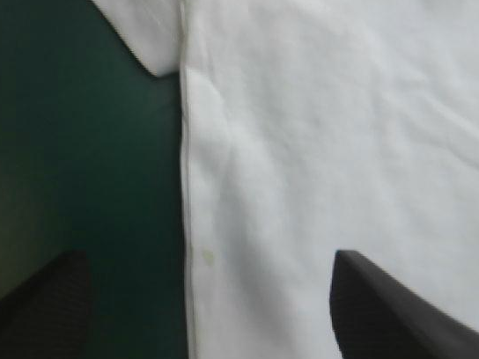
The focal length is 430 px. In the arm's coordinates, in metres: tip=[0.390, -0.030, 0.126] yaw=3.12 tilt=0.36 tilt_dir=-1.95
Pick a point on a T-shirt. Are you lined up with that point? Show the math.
T-shirt: pixel (292, 155)
Where the gripper would land: (198, 247)
Gap right in the image ~ 0.037 m
Gap up in the image ~ 0.034 m
Image right, in the arm's axes = (cos(yaw), sin(yaw)) = (cos(3.12), sin(3.12)) = (-1.000, 0.022)
Image up, in the arm's axes = (-sin(yaw), cos(yaw)) = (-0.022, -1.000)
Move = gap right * image right + gap up * image up = 0.037 * (-1.000, 0.022) + 0.034 * (-0.022, -1.000) = (-0.038, -0.033) m
New position = tip + move = (0.390, -0.030) + (-0.038, -0.033) = (0.352, -0.063) m
Distance to move = sqrt((-0.038)**2 + (-0.033)**2) = 0.050 m
Lined up (within 0.02 m)? 0.050 >= 0.02, so no
